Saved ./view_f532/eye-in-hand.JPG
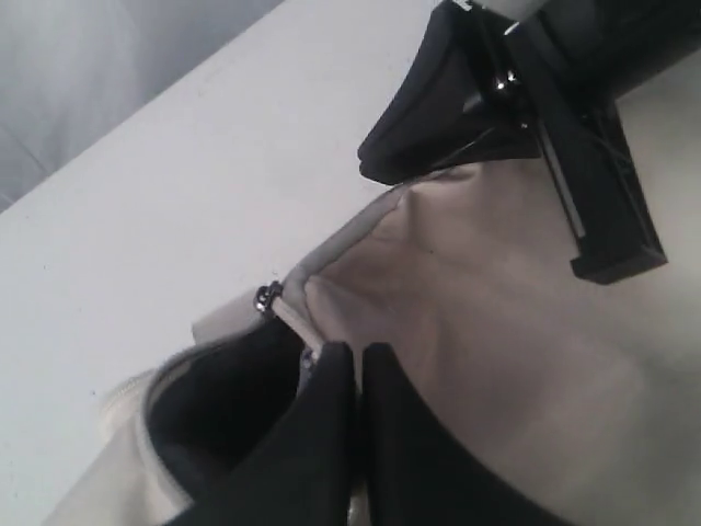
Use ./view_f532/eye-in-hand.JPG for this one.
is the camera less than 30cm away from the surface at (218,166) Nope.
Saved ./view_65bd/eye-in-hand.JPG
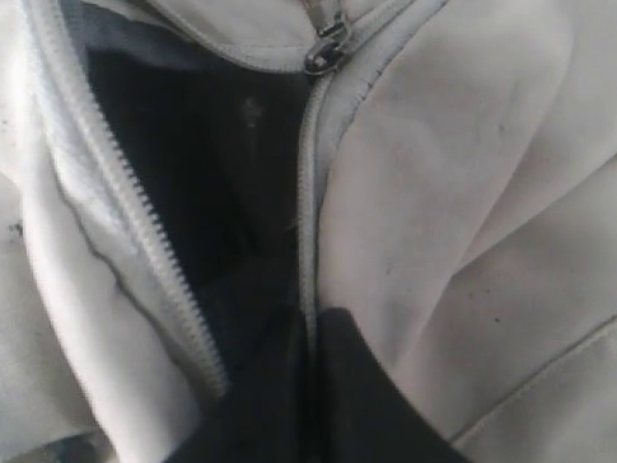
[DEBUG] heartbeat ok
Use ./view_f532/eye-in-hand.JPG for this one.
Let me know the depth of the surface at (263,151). 50.5cm.
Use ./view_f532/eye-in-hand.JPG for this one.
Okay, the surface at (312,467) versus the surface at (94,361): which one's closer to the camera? The surface at (312,467).
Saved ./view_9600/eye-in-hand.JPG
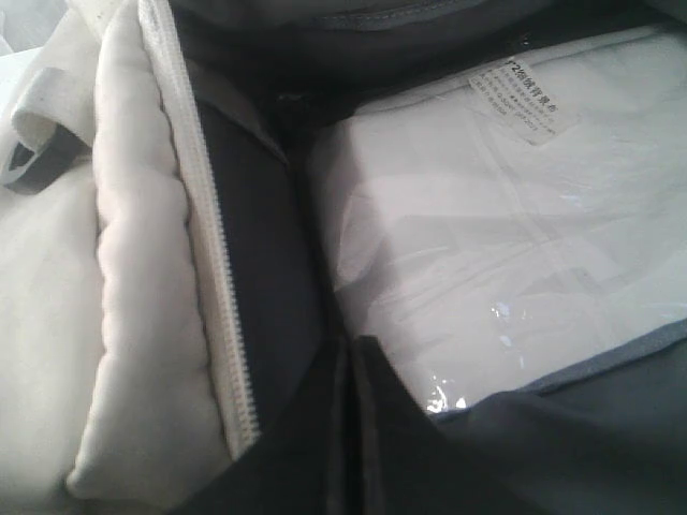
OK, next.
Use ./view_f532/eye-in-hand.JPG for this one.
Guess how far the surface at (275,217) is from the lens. 45.1cm.
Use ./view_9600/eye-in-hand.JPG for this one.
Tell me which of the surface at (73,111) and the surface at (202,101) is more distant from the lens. The surface at (202,101).
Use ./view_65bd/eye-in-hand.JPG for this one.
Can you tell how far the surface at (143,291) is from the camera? 9.9cm.
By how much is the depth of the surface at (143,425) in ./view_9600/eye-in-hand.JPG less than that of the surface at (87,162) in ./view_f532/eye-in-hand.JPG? 44.7cm.
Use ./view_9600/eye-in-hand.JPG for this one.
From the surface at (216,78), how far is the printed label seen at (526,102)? 14.8cm.
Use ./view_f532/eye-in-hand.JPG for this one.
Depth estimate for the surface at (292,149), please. 49.8cm.
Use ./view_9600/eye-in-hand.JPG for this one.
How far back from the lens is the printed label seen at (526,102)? 25.3cm.
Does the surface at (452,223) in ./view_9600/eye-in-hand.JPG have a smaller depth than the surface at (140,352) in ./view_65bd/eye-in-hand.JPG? Nope.
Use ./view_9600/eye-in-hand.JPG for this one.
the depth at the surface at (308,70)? 26.1cm.
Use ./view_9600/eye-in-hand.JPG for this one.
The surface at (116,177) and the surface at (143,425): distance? 5.4cm.
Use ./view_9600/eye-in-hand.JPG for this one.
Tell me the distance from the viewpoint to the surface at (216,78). 25.1cm.
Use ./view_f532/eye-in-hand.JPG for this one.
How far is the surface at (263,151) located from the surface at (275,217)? 8.5cm.
